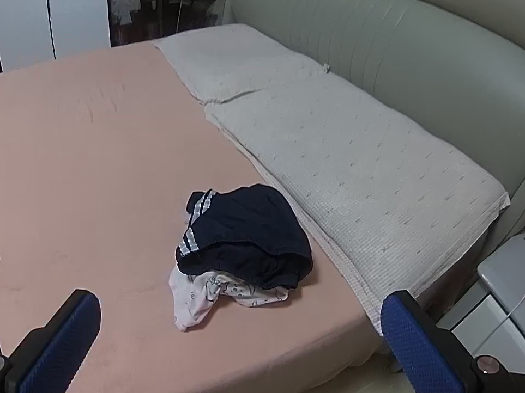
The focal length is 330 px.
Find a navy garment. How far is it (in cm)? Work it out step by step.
Location: (245, 232)
Endpoints: (188, 223), (309, 245)
Apparent size = √((309 - 188)² + (245 - 223)²) = 123 px
Actual size ≈ 19.1 cm
Distance from the camera = focal length · actual size / apparent size = 330 · 19.1 / 123 = 51.2 cm
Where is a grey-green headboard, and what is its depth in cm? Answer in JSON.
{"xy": [454, 33], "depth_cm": 64.1}
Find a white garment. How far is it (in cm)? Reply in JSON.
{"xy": [196, 293], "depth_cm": 45.5}
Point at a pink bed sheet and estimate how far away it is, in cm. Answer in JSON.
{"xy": [75, 161], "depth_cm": 72.9}
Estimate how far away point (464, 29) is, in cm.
62.3
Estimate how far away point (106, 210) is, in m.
0.617
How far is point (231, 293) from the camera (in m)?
0.470
